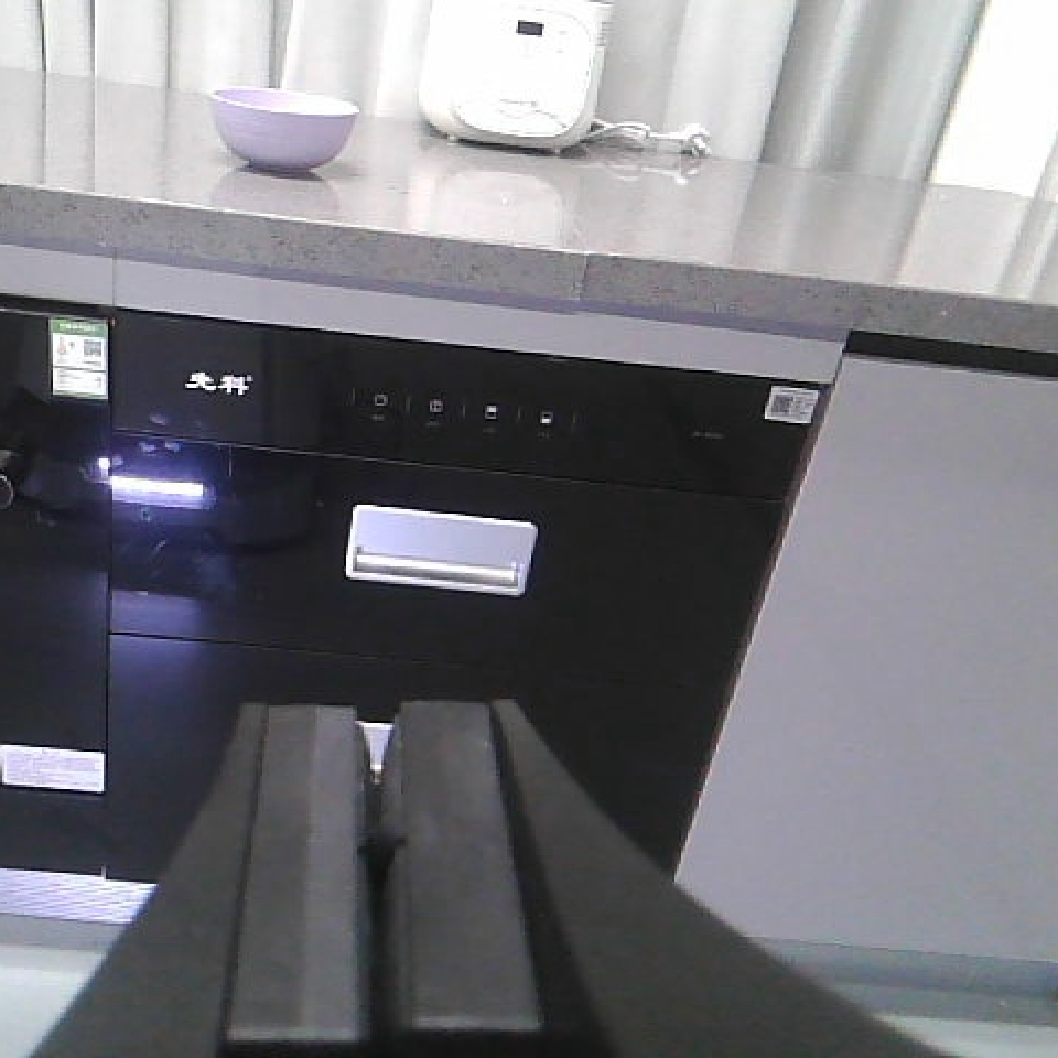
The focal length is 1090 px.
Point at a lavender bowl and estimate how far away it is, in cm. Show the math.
Pixel: (281, 131)
Opposite edges: (215, 120), (344, 139)
Span in the image = sqrt((344 - 215)^2 + (139 - 120)^2) = 130 px
Actual span ≈ 11.3 cm
Distance from the camera = focal length * actual span / span in the image = 1090 * 11.3 / 130 = 94.7 cm
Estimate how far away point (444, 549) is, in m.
0.97
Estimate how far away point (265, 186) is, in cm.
92.7
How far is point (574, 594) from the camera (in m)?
1.00
